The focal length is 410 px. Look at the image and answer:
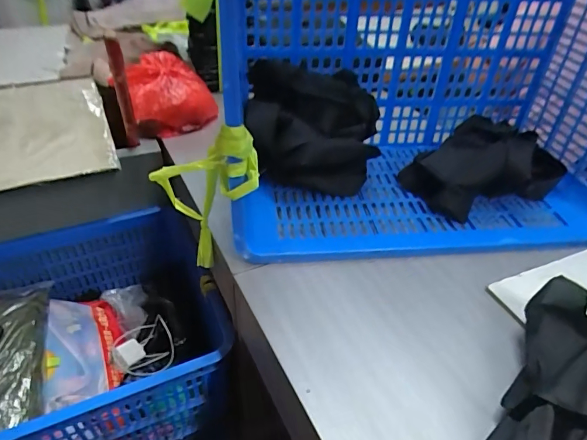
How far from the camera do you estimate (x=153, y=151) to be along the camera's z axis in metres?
0.827

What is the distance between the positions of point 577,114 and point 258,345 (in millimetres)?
658

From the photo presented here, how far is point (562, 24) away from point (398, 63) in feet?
0.949

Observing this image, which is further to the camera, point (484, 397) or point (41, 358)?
point (41, 358)

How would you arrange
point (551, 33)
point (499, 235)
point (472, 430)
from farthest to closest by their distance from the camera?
point (551, 33) > point (499, 235) > point (472, 430)

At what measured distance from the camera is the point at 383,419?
0.433m

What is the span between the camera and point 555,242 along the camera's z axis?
25.49 inches

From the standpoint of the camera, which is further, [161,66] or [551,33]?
[161,66]

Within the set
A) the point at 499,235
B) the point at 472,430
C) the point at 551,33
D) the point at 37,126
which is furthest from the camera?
the point at 37,126

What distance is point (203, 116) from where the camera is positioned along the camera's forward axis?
0.881 m

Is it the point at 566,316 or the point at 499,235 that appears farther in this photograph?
the point at 499,235

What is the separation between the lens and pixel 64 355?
0.785 m

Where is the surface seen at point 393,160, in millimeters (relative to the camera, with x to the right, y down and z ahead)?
(197, -117, 816)

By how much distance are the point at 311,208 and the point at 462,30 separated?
416 mm

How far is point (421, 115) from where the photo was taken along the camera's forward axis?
81.5 centimetres

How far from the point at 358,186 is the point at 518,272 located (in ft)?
0.946

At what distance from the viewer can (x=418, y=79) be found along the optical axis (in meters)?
0.773

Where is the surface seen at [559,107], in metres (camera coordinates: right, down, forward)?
(0.490, -0.206, 0.762)

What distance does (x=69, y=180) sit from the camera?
726 millimetres

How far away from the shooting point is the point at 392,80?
0.764 m

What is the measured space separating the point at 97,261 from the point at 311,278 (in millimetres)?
547

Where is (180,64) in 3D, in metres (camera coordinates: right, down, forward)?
(-0.254, -0.349, 0.930)

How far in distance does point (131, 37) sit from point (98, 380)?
0.827 metres
